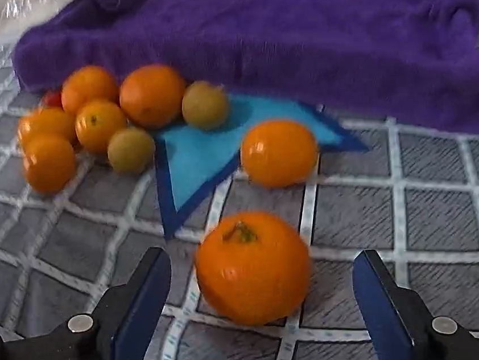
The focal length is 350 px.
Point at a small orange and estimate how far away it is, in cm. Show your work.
Location: (280, 151)
Edge pixels: (240, 153), (318, 153)
Span in pixels = 318 − 240 = 78 px
True span ≈ 3.5 cm
Depth = focal length × true span / span in pixels = 350 × 3.5 / 78 = 15.7 cm
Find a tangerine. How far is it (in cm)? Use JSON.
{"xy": [154, 89], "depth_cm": 18.9}
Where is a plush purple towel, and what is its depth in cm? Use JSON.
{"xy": [372, 35], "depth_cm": 24.3}
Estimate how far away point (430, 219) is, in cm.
14.7
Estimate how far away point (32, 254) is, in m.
0.146
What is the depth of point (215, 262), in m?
0.111
